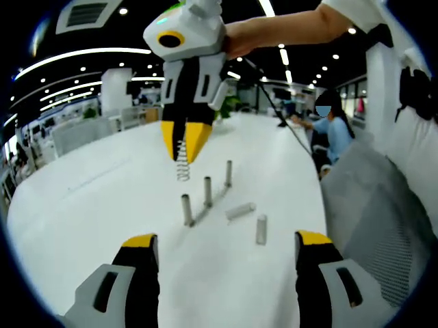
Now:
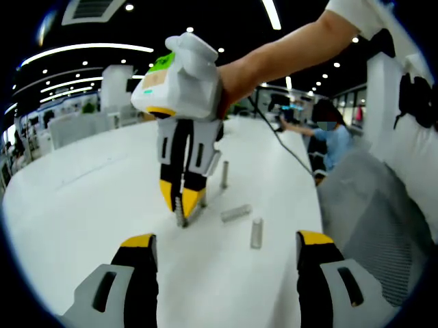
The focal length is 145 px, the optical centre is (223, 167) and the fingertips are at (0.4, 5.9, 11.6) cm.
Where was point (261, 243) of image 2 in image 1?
[266, 239]
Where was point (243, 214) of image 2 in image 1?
[247, 212]
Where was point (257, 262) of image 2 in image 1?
[262, 258]
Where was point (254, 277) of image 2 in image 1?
[260, 272]
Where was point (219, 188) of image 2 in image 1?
[223, 186]
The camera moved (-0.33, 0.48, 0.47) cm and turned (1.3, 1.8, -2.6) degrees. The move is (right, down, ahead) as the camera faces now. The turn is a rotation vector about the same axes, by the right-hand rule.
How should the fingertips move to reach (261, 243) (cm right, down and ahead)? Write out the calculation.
Match in image 1: (266, 239)
Lens distortion: too large to triangulate
Depth by eye ≈ 18.1 cm
Right of the camera ≈ 5.4 cm
Down from the camera ≈ 10.8 cm
From the fingertips = (right, down, depth) − fingertips = (5.4, 10.8, 18.1) − (0.4, 5.9, 11.6) = (5.0, 4.9, 6.5) cm
Is that point where the fingertips would close? no
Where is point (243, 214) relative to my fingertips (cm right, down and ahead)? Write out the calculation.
Match in image 1: (247, 212)
Lens distortion: small
Corrected for the turn = (247, 212) rotated by (-1.3, -1.8, 2.6) degrees = (240, 216)
Shift in x = 240 − 243 = -3 px, too small to triangulate
Depth by eye ≈ 23.6 cm
Right of the camera ≈ 3.3 cm
Down from the camera ≈ 8.1 cm
From the fingertips = (right, down, depth) − fingertips = (3.3, 8.1, 23.6) − (0.4, 5.9, 11.6) = (2.9, 2.2, 12.0) cm
Is that point where the fingertips would close? no
